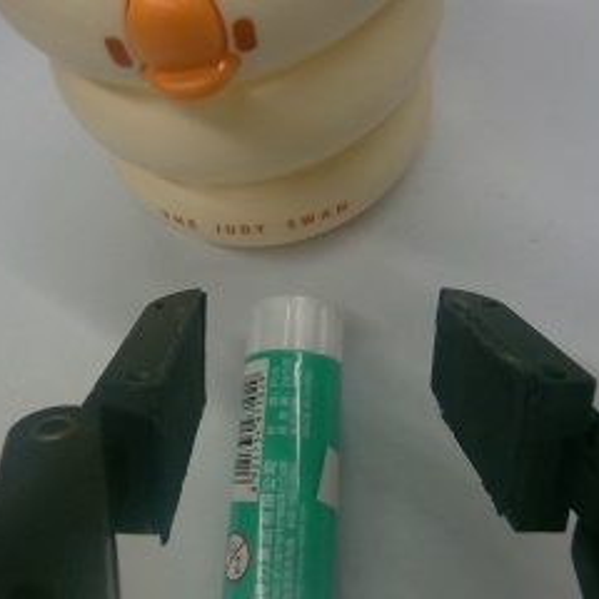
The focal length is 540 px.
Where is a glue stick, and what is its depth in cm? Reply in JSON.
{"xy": [285, 438], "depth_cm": 12.2}
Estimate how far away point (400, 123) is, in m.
0.14
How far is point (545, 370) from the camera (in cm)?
7.3
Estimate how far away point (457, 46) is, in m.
0.19
